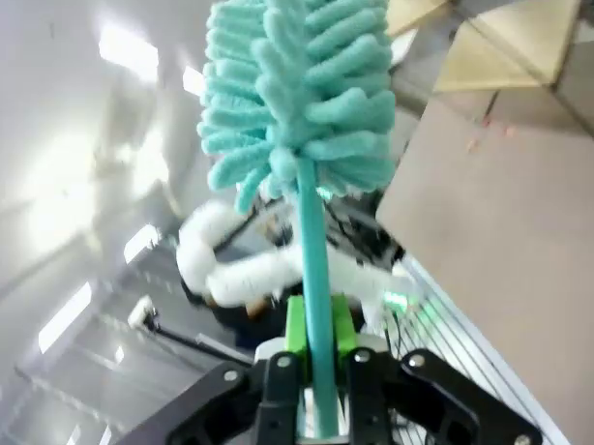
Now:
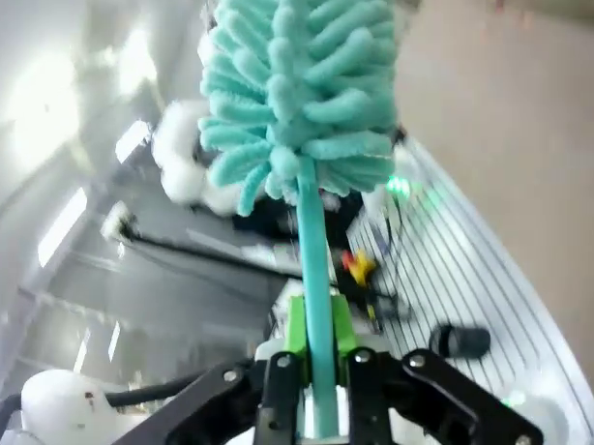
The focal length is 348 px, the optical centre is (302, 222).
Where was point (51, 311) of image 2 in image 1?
[46, 397]
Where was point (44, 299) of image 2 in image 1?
[39, 384]
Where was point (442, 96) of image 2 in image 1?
[436, 215]
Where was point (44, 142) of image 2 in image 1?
[58, 230]
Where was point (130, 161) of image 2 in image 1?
[136, 262]
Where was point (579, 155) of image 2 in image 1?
[551, 252]
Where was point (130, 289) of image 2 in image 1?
[125, 389]
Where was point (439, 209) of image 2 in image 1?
[434, 321]
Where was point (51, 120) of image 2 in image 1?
[68, 210]
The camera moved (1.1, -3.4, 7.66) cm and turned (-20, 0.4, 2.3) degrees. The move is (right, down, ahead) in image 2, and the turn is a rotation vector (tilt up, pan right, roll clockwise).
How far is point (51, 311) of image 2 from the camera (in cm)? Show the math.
Same point in image 1: (46, 397)
Lens distortion: too large to triangulate
Depth by eye ≈ 231.7 cm
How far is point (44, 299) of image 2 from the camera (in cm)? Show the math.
Same point in image 1: (39, 384)
Lens distortion: too large to triangulate
Depth by eye ≈ 235.1 cm
